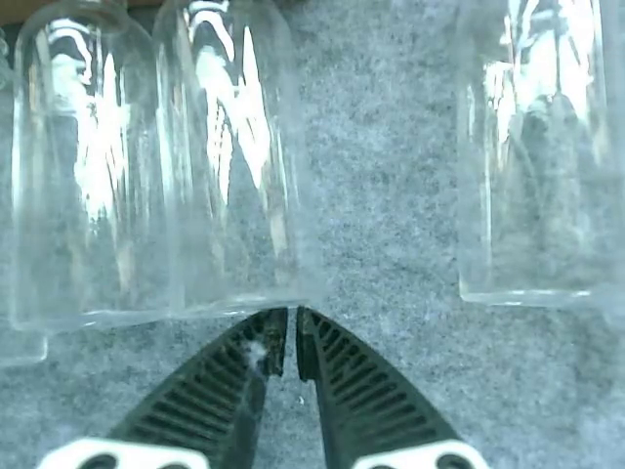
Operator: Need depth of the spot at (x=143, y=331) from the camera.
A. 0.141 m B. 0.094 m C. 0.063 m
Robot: A. 0.141 m
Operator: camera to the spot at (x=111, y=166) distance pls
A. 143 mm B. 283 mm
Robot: A. 143 mm
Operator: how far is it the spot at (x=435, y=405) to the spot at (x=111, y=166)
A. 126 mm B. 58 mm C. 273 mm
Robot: A. 126 mm
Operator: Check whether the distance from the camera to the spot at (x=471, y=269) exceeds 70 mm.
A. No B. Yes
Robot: B. Yes
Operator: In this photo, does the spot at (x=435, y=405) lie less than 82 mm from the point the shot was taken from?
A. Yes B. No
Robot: B. No
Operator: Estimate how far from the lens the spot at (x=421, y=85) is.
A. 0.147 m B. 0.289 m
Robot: A. 0.147 m
